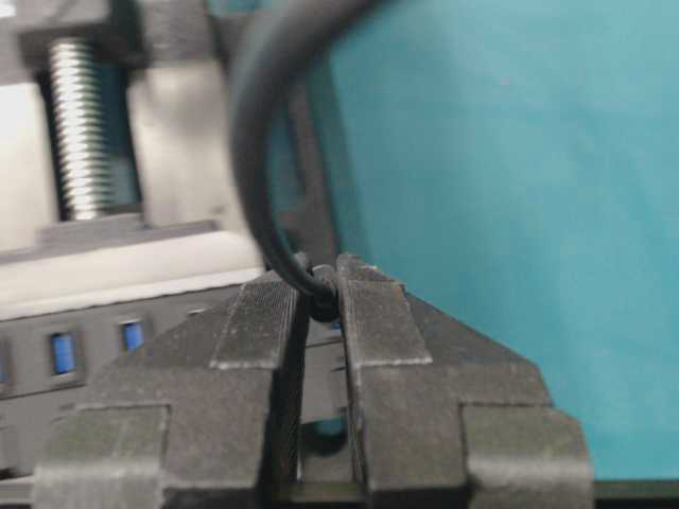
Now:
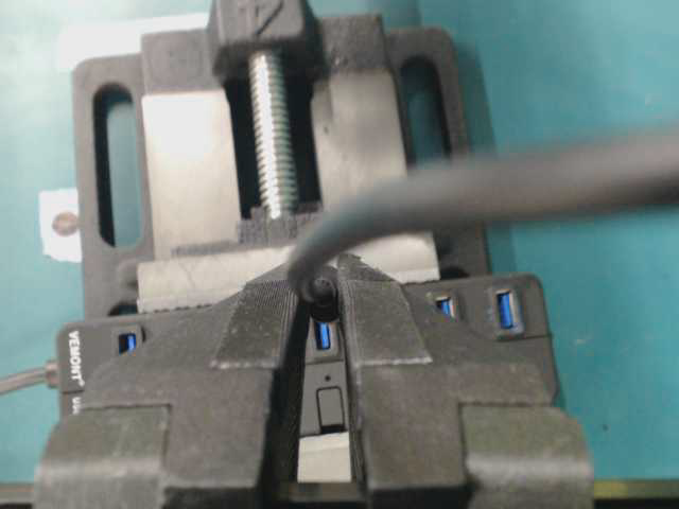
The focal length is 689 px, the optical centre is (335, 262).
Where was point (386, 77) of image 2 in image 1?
[215, 64]
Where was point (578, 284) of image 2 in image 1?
[437, 276]
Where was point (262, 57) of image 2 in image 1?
[65, 44]
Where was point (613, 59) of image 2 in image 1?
[465, 40]
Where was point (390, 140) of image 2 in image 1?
[220, 131]
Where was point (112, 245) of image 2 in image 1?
out of view
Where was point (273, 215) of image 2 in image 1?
[83, 217]
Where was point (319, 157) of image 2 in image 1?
[141, 152]
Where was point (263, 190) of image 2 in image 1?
[67, 189]
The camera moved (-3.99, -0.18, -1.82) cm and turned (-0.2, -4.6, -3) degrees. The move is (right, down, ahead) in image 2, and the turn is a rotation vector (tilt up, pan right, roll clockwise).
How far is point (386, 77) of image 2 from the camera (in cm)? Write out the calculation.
In image 1: (215, 64)
Lens distortion: small
With the camera's turn undone = (215, 64) rotated by (0.2, 4.6, 3) degrees = (282, 59)
Parallax in x = 282 − 386 = -104 px
Pixels from centre = 282 − 335 = -53 px
Depth = (focal length × move right − pixels from centre × move ahead) / parallax = (689 × (-3.99) − (-53) × (-1.82)) / (-104) = (-2749.11 − 96.46) / (-104) = -2845.57 / (-104) = 27.4 cm
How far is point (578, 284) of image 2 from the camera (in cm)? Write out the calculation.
In image 1: (437, 276)
Lens distortion: small
With the camera's turn undone = (437, 276) rotated by (0.2, 4.6, 3) degrees = (493, 281)
Parallax in x = 493 − 578 = -85 px
Pixels from centre = 493 − 335 = 158 px
Depth = (focal length × move right − pixels from centre × move ahead) / parallax = (689 × (-3.99) − 158 × (-1.82)) / (-85) = (-2749.11 − (-287.56)) / (-85) = -2461.55 / (-85) = 29.0 cm
